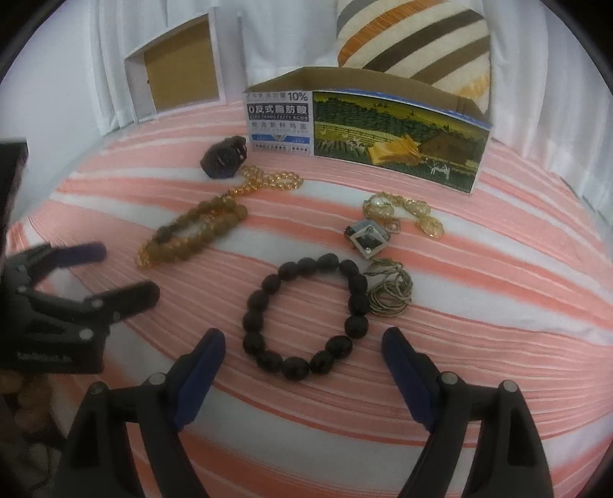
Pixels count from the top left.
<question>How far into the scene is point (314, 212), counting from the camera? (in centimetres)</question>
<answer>18.3 cm</answer>
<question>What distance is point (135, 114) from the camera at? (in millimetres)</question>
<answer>597 mm</answer>
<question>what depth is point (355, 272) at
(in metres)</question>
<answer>0.138 m</answer>
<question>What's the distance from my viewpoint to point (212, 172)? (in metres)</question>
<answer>0.221 m</answer>
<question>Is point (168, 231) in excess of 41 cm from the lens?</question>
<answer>No</answer>
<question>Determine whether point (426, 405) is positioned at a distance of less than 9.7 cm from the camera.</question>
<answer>Yes</answer>
